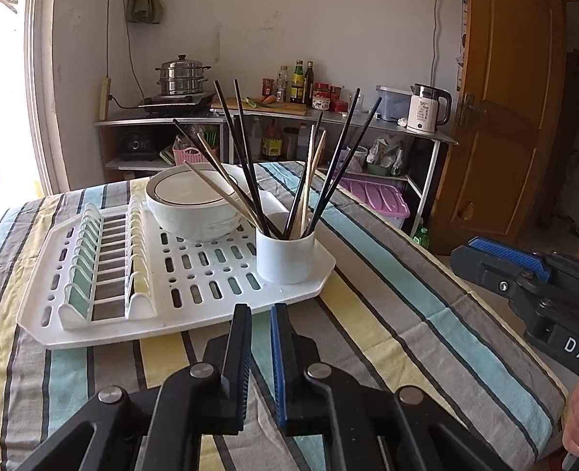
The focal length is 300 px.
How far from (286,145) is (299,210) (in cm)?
139.3

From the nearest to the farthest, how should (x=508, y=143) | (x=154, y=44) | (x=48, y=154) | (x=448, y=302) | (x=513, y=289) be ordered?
(x=513, y=289) → (x=448, y=302) → (x=48, y=154) → (x=508, y=143) → (x=154, y=44)

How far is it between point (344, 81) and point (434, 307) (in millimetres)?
1570

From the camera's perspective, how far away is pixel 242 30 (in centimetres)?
143.1

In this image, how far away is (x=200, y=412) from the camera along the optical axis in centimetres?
6.6

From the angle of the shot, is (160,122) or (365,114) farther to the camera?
(365,114)

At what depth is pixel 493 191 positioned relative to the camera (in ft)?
4.860

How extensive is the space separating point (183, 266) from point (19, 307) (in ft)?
0.775

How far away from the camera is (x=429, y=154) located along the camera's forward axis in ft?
4.698

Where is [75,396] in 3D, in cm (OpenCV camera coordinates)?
(-18.9, 14.7, 18.6)

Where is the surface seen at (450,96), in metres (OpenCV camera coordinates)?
(0.779, -0.650, 1.153)

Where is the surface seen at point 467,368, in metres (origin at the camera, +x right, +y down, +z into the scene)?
(0.200, 0.145, 0.262)

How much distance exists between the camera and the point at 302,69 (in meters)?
1.491

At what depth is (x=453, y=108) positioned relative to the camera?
131.1 cm

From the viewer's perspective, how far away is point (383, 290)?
366mm

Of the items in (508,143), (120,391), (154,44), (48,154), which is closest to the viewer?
(120,391)

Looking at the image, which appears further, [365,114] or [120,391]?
[365,114]

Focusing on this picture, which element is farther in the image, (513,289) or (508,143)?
(508,143)

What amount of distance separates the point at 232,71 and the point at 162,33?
21.18 inches

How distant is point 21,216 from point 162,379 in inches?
19.47

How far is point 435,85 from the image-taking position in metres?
1.521

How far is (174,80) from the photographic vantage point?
128.8 cm

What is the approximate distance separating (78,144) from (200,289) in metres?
1.350
